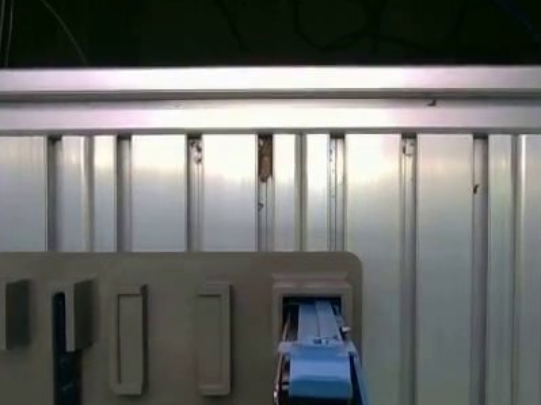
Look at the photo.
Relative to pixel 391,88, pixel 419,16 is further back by eight hundred forty-one millimetres.
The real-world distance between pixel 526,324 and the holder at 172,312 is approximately one hundred ninety-eight millimetres.
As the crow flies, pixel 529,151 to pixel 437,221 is sixty-five millimetres.
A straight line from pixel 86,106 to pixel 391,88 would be one hundred seventy-two millimetres long.
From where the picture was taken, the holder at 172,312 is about two hundred ninety-four millimetres away.
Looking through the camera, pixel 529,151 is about two hundred ninety-seven millimetres away.
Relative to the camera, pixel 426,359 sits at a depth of two hundred ninety-five millimetres.
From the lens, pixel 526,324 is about two hundred ninety-three millimetres away.
